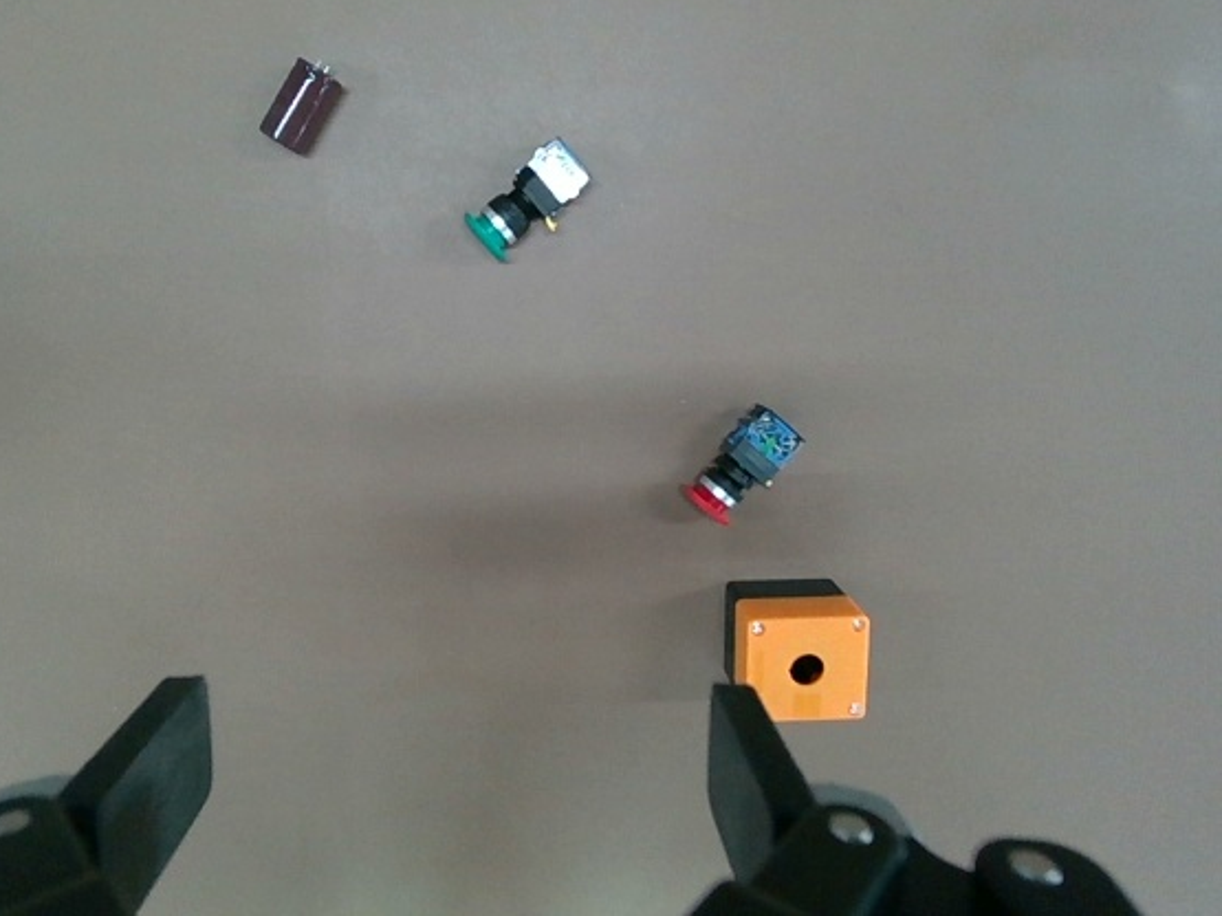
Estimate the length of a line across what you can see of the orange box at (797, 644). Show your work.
True size: about 9.0 cm
Endpoints: (797, 580), (797, 718)
Apparent size = 718 - 580 = 138 px
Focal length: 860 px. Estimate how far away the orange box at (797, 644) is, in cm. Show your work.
Distance = focal length * true size / apparent size = 860 * 9.0 / 138 = 56.1 cm
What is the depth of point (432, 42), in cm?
53.2
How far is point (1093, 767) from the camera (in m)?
0.613
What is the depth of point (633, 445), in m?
0.576
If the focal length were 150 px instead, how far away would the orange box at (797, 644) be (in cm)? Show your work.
Distance = focal length * true size / apparent size = 150 * 9.0 / 138 = 9.8 cm
